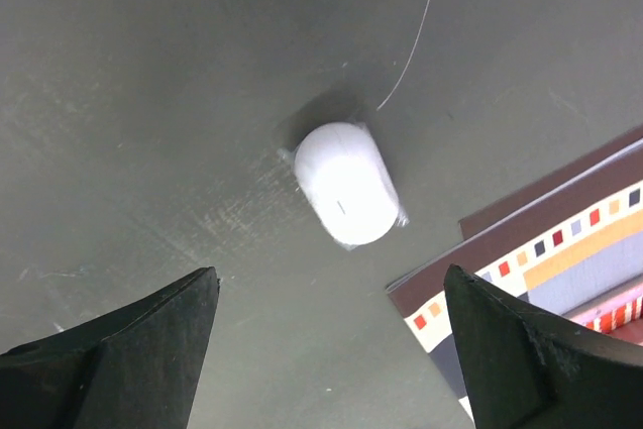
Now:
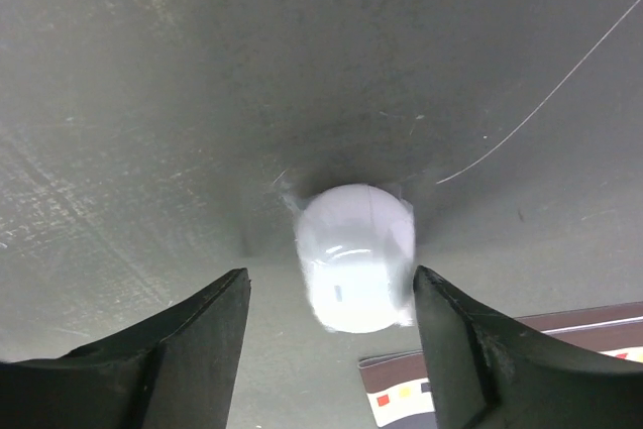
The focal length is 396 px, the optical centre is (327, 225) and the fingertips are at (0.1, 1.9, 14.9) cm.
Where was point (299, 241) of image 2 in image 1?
[299, 178]
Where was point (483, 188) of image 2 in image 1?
[412, 101]
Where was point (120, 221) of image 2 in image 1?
[169, 216]
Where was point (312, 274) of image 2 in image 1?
[314, 194]
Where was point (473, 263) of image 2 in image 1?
[435, 166]
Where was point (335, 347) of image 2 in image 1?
[362, 280]
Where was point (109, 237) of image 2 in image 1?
[165, 233]
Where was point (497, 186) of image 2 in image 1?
[421, 97]
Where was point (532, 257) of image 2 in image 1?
[476, 147]
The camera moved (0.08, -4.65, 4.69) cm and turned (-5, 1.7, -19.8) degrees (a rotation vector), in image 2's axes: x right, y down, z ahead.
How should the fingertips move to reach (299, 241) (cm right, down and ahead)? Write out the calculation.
Same point in image 1: (299, 178)
Lens distortion: small
With the camera's turn undone = (299, 178) rotated by (5, -1.7, 19.8) degrees = (311, 134)
Shift in y = 134 − 241 = -107 px
Pixels from centre = 134 − 225 = -91 px
Depth = (focal length × move down − pixels from centre × move ahead) ÷ shift = (396 × (-4.65) − (-91) × 4.69) ÷ (-107) = (-1841.4 − (-426.79)) ÷ (-107) = -1414.61 ÷ (-107) = 13.2 cm
Right of the camera = (x − centre x) × depth ÷ focal length = (299 − 327) × 13.2 ÷ 396 = -0.9 cm
Down from the camera = (y − centre y) × depth ÷ focal length = (241 − 225) × 13.2 ÷ 396 = 0.5 cm
From the fingertips = (right, down, depth) − fingertips = (-0.9, 0.5, 13.2) − (0.1, 1.9, 14.9) = (-1.0, -1.4, -1.7) cm
If I closed now, would that point be between the fingertips? no
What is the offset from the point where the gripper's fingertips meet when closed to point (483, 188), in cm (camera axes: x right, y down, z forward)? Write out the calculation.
Same point in image 1: (412, 101)
Lens distortion: small
With the camera's turn undone = (412, 101) rotated by (5, -1.7, 19.8) degrees = (446, 99)
Shift in y = 99 − 188 = -89 px
Pixels from centre = 99 − 225 = -126 px
Depth = (focal length × move down − pixels from centre × move ahead) ÷ shift = (396 × (-4.65) − (-126) × 4.69) ÷ (-89) = (-1841.4 − (-590.94)) ÷ (-89) = -1250.46 ÷ (-89) = 14.1 cm
Right of the camera = (x − centre x) × depth ÷ focal length = (483 − 327) × 14.1 ÷ 396 = 5.6 cm
Down from the camera = (y − centre y) × depth ÷ focal length = (188 − 225) × 14.1 ÷ 396 = -1.3 cm
From the fingertips = (right, down, depth) − fingertips = (5.6, -1.3, 14.1) − (0.1, 1.9, 14.9) = (5.5, -3.2, -0.8) cm
If I closed now, would that point be between the fingertips? no
